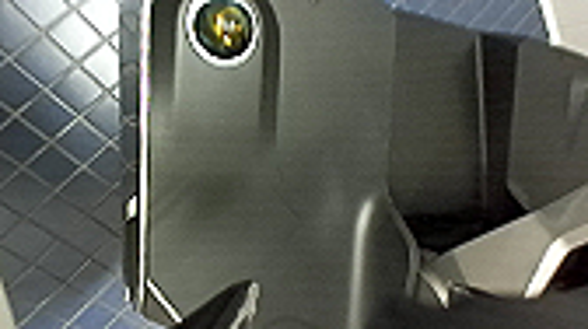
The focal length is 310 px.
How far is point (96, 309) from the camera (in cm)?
52.8
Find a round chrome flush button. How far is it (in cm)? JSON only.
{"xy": [222, 19], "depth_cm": 22.3}
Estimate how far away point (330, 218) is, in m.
0.291
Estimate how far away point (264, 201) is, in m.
0.265
